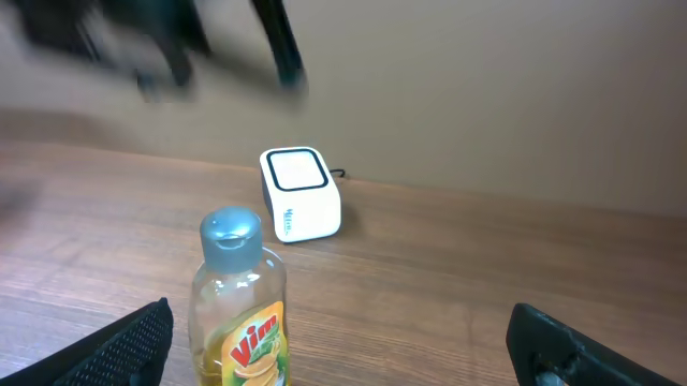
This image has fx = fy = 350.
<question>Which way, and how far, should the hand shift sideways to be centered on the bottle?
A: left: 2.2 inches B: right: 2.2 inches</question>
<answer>A</answer>
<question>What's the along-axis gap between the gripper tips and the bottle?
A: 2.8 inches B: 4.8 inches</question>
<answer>A</answer>
